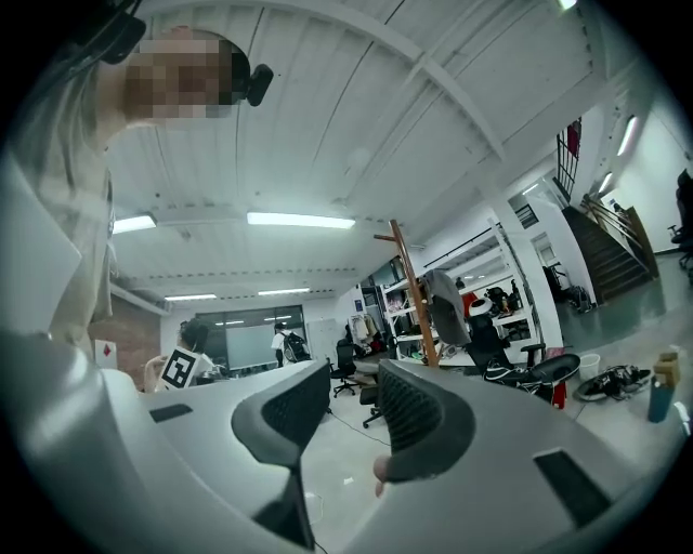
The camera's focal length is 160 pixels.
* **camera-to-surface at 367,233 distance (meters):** 2.88
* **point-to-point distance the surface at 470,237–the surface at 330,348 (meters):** 5.79
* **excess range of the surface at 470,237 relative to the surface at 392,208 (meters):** 2.17
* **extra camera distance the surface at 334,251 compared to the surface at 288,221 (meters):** 1.67
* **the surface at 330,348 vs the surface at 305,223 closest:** surface at 305,223
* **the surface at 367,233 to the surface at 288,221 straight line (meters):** 1.61
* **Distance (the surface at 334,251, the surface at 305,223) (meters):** 1.58
